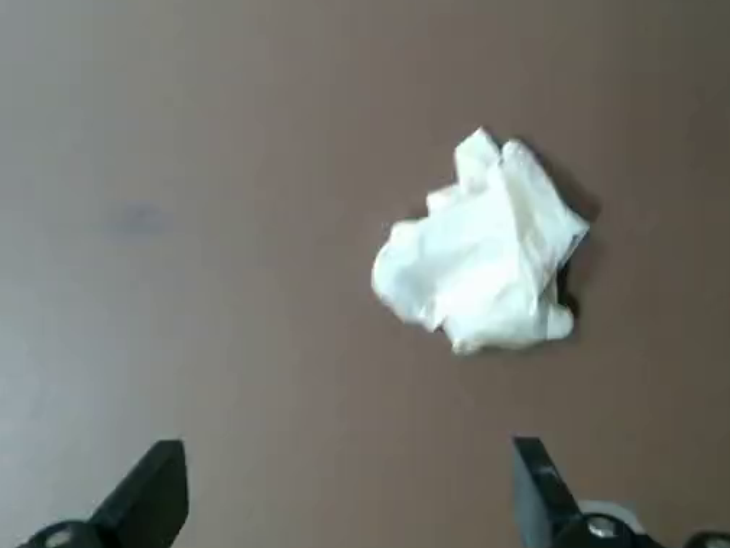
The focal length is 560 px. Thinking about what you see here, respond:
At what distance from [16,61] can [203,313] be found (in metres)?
0.211

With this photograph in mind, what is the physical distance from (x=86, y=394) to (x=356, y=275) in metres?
0.211

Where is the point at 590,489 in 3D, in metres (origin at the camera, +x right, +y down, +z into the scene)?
(0.174, 0.166, 0.432)

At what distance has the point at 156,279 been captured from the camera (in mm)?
399

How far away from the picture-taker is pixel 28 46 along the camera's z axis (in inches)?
14.76

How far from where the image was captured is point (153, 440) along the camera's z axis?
1.364 feet

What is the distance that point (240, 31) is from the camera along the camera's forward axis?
377mm

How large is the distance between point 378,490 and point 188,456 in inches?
5.59

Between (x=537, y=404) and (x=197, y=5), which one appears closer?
(x=197, y=5)

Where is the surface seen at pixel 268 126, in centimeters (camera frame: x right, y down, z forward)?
(-6.7, -10.3, 38.7)

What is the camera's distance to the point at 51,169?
1.269 feet

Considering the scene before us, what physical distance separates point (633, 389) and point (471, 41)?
28.6 cm

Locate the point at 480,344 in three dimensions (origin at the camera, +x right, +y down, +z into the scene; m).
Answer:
(0.084, 0.051, 0.405)

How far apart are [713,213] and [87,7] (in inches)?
18.40

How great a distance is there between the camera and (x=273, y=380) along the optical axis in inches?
16.24

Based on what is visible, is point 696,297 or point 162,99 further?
point 696,297

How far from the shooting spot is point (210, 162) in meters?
0.389

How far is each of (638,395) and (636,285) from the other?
0.085 metres

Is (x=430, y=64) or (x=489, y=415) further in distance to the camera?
(x=489, y=415)

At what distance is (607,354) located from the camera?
1.373 feet

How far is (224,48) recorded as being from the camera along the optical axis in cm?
37.8
